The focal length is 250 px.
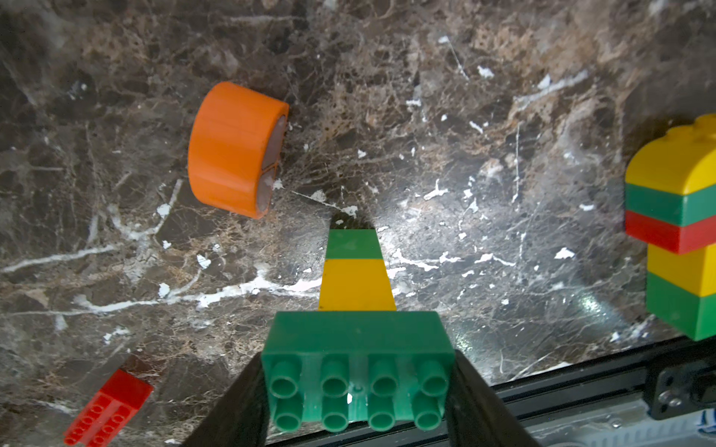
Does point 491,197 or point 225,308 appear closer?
point 491,197

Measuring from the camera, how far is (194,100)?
13.9 centimetres

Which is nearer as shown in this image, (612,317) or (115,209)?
(115,209)

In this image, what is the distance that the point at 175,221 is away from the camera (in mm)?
162

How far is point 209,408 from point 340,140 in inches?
9.76

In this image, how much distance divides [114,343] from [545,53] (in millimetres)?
346

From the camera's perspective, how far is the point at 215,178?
0.117 meters

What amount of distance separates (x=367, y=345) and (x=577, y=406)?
0.293 meters

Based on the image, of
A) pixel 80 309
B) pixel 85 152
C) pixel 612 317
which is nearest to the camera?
pixel 85 152

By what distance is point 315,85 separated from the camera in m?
0.138

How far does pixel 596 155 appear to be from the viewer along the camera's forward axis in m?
0.158

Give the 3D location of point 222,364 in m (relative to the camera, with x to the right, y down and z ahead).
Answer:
(-0.110, 0.108, 0.207)

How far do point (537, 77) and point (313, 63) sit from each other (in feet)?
0.413

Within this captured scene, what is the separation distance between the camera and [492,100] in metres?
0.145

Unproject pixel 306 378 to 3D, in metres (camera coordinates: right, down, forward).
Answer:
(-0.016, 0.047, 0.082)

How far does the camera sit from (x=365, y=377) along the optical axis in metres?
0.081

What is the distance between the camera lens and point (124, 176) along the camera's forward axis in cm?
15.1

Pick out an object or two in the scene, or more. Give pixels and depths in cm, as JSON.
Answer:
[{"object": "red studded oblong brick", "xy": [107, 406], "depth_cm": 19.1}, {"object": "dark brown marble-patterned table", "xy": [465, 116], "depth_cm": 14.7}]
